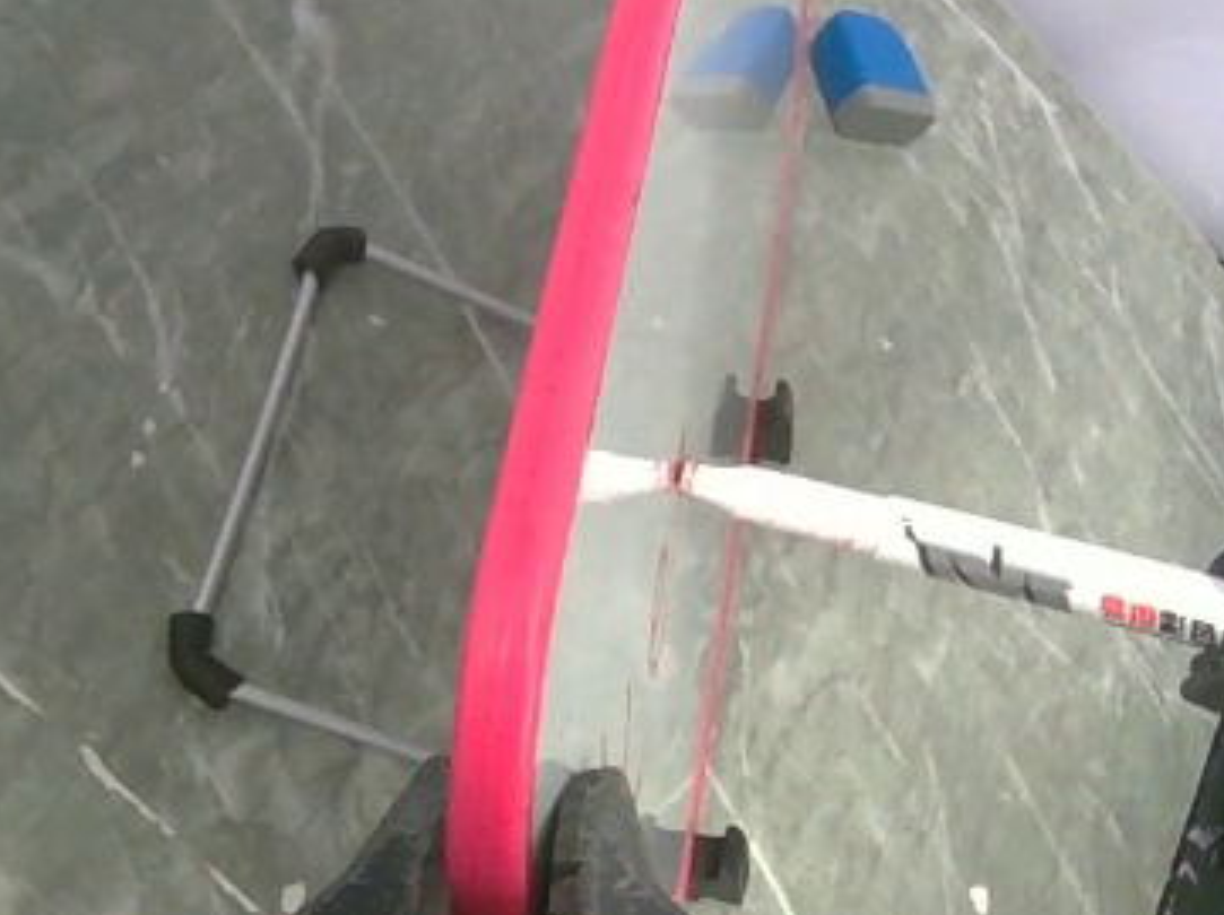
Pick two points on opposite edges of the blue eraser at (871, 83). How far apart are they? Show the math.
Actual size: about 5.6 cm
Edge pixels: (846, 12), (893, 143)
Size in pixels = sqrt((893 - 846)^2 + (143 - 12)^2) = 139 px
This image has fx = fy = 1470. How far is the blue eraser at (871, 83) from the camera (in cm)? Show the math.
Depth = focal length * actual size / size in pixels = 1470 * 5.6 / 139 = 59.2 cm
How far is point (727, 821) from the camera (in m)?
0.449
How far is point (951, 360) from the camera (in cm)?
59.3
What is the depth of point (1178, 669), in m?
0.605
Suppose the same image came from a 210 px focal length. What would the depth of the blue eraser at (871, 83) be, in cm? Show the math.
Depth = focal length * actual size / size in pixels = 210 * 5.6 / 139 = 8.5 cm
